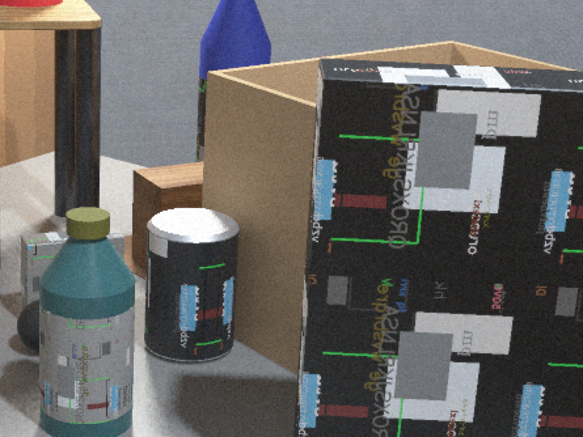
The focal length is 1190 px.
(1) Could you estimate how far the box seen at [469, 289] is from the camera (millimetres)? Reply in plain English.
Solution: 718 millimeters.
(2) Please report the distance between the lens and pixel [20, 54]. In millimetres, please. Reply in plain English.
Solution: I'd estimate 1403 millimeters.
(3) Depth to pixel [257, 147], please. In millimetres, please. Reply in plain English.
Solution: I'd say 939 millimeters.
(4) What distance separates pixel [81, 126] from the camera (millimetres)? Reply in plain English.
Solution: Close to 1095 millimeters.
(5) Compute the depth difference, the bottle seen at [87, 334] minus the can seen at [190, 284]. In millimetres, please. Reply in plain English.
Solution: Around -127 millimeters, I think.
